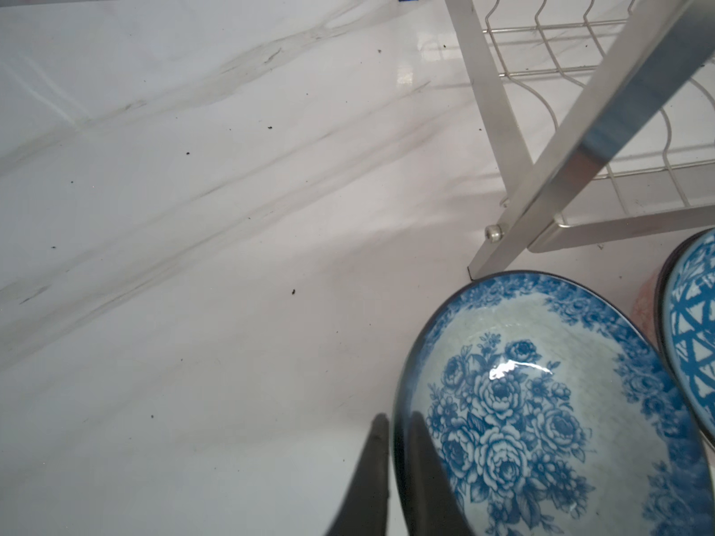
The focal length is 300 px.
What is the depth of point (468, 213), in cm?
21.4
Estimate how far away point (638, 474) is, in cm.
12.4
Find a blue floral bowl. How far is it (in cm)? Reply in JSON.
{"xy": [545, 395], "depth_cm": 14.8}
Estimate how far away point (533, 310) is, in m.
0.141
